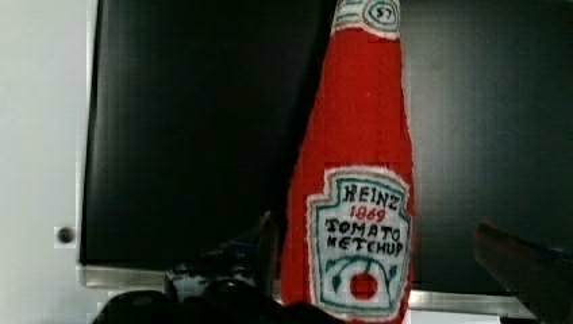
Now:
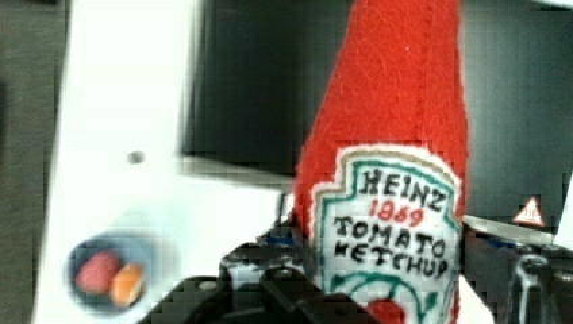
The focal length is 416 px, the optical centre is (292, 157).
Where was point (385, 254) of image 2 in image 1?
moved
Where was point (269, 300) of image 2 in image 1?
on the gripper
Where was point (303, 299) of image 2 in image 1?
on the gripper
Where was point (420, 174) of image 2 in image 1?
moved
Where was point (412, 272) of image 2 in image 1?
moved
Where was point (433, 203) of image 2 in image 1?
moved
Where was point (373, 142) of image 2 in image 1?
moved
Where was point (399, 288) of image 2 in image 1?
moved
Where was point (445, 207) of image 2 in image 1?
moved
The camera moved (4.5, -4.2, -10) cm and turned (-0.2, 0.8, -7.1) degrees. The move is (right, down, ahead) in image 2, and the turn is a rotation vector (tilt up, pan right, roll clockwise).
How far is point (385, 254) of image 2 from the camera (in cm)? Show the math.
Same point in image 1: it moved, so can't triangulate
Estimated depth: about 13.2 cm
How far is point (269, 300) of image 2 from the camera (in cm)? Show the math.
Same point in image 1: it moves with the camera, so can't triangulate
Estimated depth: about 10.2 cm
